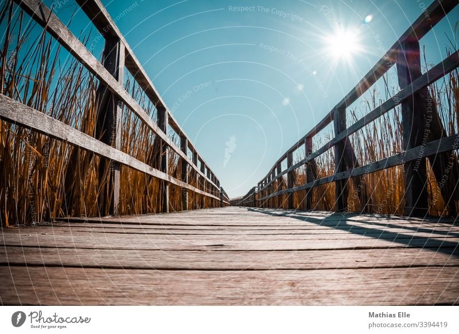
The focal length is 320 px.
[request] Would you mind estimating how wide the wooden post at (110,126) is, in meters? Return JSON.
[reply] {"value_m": 0.14}
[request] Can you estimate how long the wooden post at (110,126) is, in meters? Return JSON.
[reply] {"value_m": 1.00}
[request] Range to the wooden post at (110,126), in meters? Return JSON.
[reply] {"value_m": 1.85}
